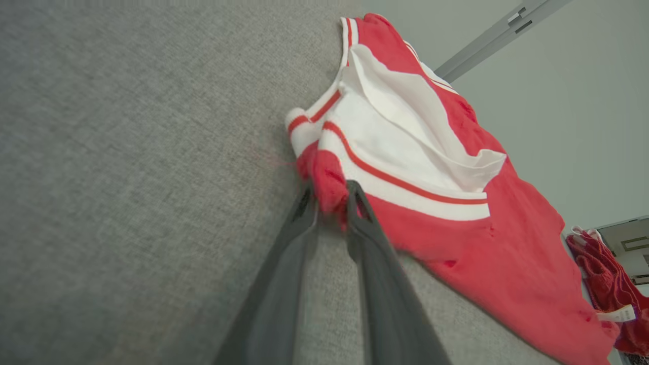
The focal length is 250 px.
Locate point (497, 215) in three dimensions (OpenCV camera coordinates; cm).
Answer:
(14.4, 3.5, 20.3)

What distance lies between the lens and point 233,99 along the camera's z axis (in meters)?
0.11

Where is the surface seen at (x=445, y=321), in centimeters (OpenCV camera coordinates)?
(6.5, 7.9, 12.9)

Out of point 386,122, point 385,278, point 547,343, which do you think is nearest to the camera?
point 385,278

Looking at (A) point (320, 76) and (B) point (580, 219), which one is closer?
(A) point (320, 76)

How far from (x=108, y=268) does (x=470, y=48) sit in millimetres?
704

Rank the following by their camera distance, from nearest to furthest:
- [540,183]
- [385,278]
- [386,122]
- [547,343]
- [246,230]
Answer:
[385,278] → [246,230] → [386,122] → [547,343] → [540,183]

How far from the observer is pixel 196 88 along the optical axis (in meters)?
0.10

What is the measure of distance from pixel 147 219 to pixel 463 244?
0.16 meters

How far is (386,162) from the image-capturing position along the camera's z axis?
124mm

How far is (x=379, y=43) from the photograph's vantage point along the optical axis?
0.21 metres

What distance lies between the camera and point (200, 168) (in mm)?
87

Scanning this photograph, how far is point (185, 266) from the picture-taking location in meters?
0.07

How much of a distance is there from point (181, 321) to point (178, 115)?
0.07m

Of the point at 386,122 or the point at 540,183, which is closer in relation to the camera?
the point at 386,122

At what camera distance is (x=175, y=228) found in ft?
0.25

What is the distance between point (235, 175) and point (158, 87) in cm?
4.2

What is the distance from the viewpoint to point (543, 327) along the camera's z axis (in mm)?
176

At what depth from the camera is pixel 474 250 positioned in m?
0.16

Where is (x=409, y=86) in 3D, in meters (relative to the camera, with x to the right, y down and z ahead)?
(0.053, -0.053, 0.152)

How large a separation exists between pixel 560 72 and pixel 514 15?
0.19 m

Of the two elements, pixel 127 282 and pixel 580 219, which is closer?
pixel 127 282

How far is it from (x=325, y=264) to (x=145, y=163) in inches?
2.92
